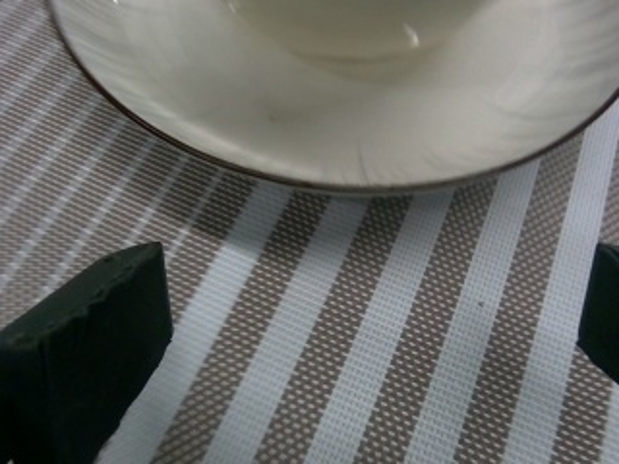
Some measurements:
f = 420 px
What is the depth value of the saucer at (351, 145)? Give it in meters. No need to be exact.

0.12 m

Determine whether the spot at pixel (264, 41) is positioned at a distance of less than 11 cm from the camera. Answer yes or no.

no

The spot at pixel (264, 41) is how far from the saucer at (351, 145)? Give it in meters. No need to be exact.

0.05 m

